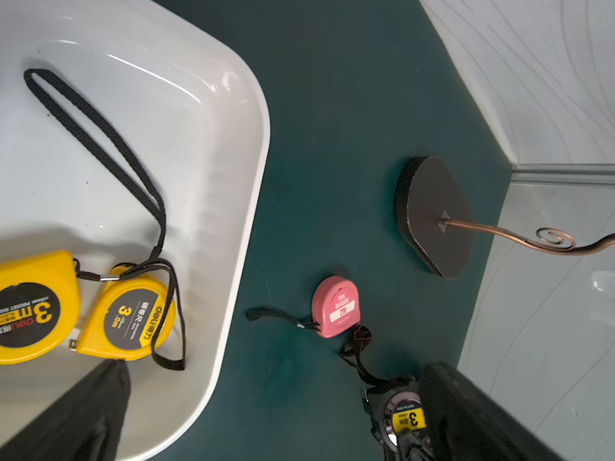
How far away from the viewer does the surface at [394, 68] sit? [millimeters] 380 mm.
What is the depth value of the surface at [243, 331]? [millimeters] 294 mm.
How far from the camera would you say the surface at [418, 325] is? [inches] 19.6 in.
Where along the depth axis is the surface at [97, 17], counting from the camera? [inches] 6.2 in.
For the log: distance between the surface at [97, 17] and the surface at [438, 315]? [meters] 0.555 m.
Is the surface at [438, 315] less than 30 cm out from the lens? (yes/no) No.
